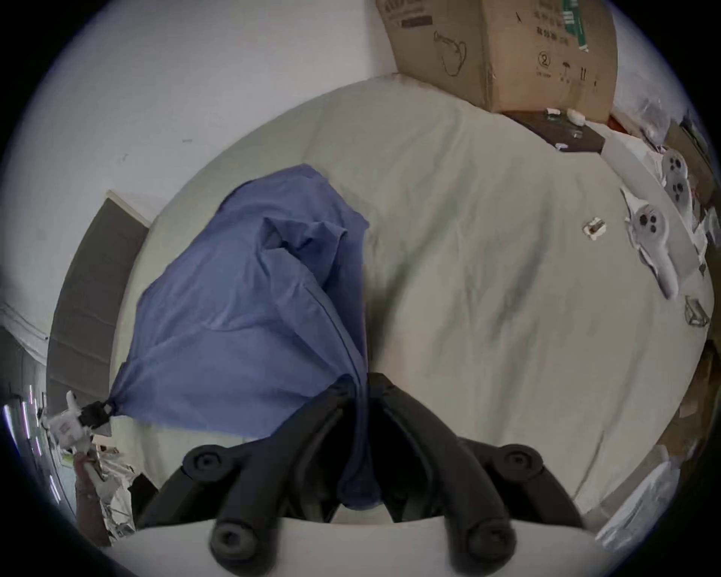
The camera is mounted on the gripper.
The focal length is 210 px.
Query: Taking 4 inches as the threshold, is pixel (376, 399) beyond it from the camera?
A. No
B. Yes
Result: A
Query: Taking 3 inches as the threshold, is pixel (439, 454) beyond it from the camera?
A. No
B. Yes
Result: A
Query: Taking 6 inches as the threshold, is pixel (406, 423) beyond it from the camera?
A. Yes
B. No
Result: B
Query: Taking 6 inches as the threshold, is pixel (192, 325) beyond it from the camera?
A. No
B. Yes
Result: B
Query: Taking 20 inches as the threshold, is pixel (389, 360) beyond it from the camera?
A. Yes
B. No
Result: B
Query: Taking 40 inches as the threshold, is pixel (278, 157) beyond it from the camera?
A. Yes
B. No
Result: B
